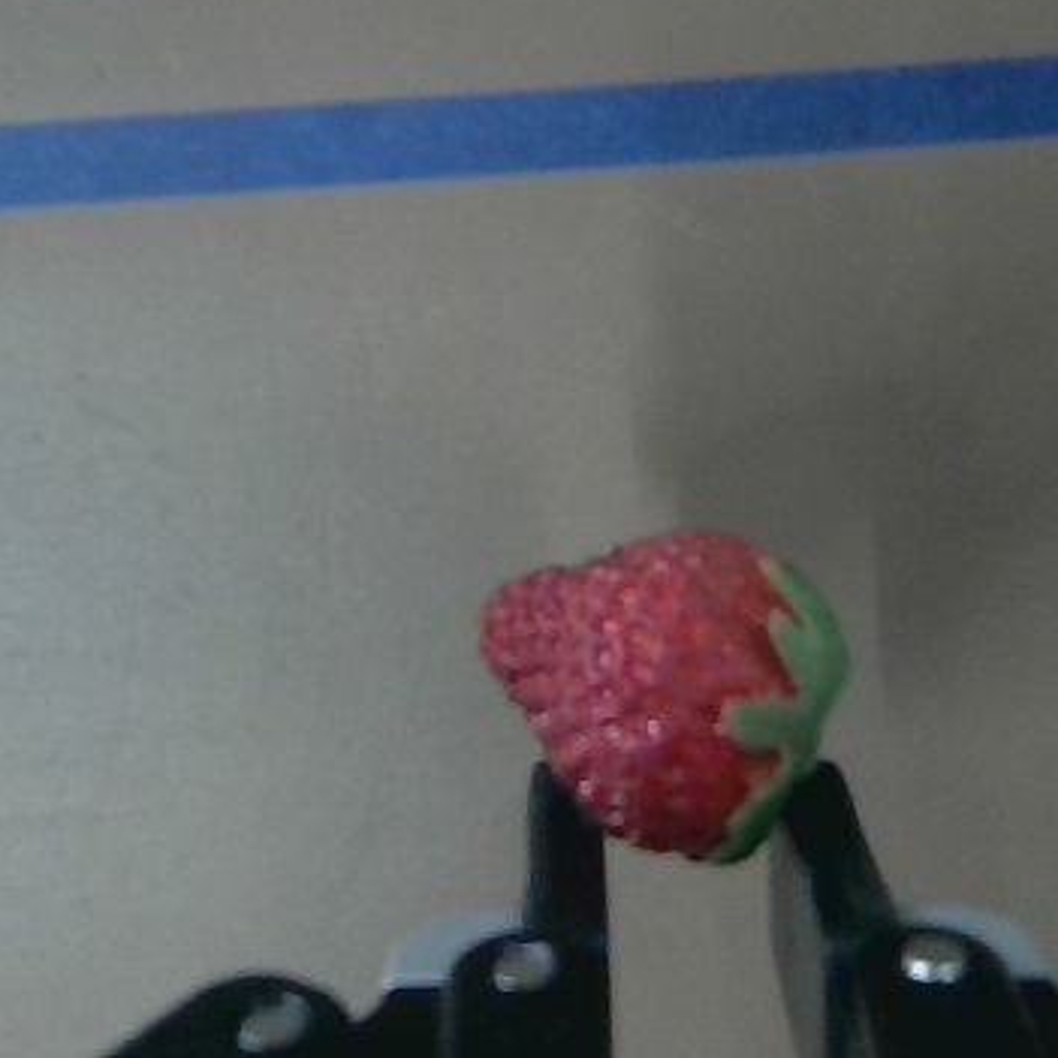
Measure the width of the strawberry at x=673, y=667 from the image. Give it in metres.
0.033 m

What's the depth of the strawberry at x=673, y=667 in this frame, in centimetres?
13.7 cm

